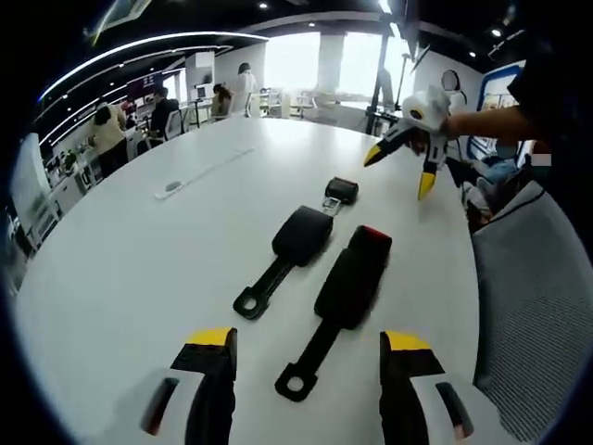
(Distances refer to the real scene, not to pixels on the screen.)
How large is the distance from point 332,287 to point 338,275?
1.3 cm

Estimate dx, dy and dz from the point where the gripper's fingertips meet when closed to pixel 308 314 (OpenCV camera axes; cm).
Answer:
(0.0, 1.7, 6.5)

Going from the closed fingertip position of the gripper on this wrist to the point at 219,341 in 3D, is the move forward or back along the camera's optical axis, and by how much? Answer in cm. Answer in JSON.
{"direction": "back", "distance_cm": 3.3}

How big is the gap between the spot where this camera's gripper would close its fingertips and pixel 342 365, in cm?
7.0

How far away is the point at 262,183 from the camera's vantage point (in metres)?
0.35

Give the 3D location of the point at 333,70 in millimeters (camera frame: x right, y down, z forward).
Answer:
(537, -3071, 2654)

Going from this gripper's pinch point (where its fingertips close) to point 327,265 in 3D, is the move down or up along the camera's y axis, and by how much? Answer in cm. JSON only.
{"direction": "up", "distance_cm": 2.5}

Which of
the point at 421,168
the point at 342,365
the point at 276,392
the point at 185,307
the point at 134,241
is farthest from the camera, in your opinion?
the point at 421,168

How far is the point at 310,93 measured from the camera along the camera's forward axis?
3112 mm

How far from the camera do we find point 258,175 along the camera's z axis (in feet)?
1.20

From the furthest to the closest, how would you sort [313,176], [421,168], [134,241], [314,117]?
[314,117]
[421,168]
[313,176]
[134,241]

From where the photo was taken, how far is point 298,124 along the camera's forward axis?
70.2cm

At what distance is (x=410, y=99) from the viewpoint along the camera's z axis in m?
0.23

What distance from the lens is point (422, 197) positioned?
1.018 ft

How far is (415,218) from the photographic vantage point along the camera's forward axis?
30.2 centimetres

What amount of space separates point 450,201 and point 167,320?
0.56 metres

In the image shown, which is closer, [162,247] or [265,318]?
[265,318]

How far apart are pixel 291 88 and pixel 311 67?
630 mm

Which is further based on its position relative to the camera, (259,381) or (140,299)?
(140,299)

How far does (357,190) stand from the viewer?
1.055 feet

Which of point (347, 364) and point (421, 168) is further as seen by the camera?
point (421, 168)

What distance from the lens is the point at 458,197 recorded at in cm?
39.1

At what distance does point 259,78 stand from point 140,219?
4.32 m

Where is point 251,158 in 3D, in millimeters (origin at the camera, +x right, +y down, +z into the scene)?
(-126, -188, 433)

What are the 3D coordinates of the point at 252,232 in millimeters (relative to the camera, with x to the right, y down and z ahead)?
(-69, -6, 256)

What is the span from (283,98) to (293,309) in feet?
13.70

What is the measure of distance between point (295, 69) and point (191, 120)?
2364mm
